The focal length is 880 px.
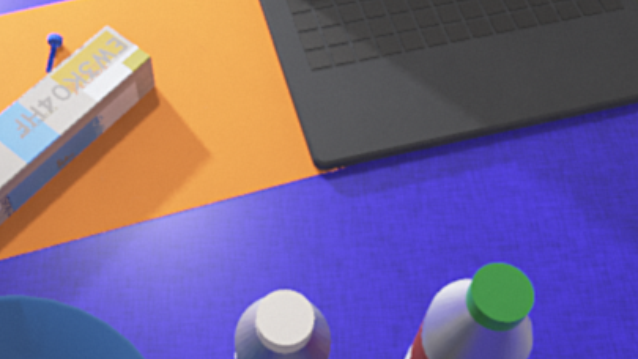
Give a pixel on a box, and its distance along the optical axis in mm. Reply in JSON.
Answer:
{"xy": [30, 142], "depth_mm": 591}

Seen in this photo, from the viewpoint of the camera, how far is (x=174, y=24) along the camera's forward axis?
2.285 feet

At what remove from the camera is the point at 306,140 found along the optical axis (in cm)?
64.3

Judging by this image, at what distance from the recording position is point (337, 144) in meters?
0.64

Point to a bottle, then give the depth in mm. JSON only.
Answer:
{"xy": [281, 358], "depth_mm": 469}

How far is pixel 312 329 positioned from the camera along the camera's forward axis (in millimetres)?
477

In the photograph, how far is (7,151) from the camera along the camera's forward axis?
58.6 cm
